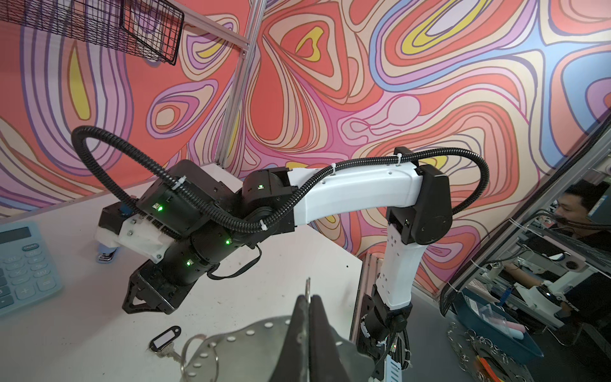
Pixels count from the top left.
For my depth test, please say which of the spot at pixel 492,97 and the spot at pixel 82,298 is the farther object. spot at pixel 492,97
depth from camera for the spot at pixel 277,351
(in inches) 16
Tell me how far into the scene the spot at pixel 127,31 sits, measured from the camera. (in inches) 17
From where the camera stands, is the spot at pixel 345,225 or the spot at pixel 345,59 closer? spot at pixel 345,59
